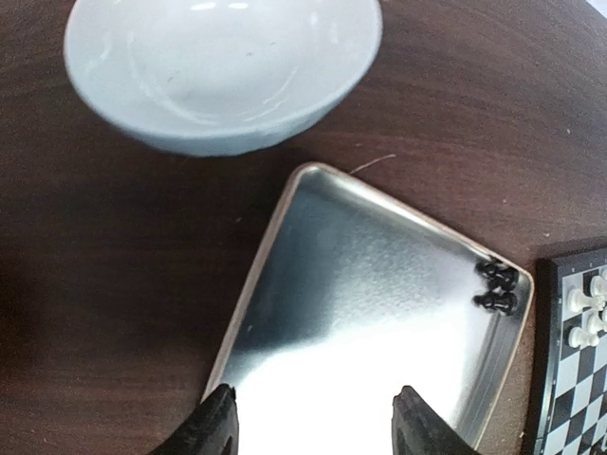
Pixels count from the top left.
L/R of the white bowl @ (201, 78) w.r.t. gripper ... left
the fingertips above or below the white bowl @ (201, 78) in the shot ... below
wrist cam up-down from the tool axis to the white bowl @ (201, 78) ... 101mm up
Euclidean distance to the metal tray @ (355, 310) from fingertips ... 71mm
